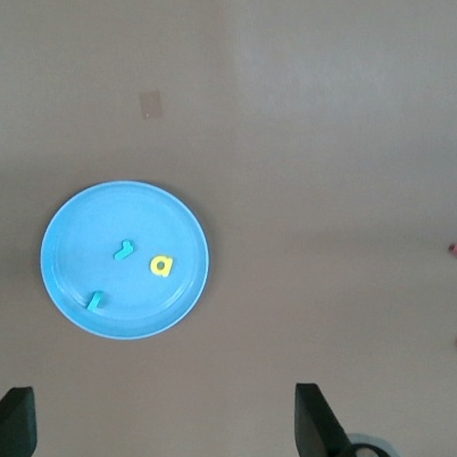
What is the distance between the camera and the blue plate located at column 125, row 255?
Close to 539 mm.

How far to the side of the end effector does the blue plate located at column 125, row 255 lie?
That's 76 mm to the left.

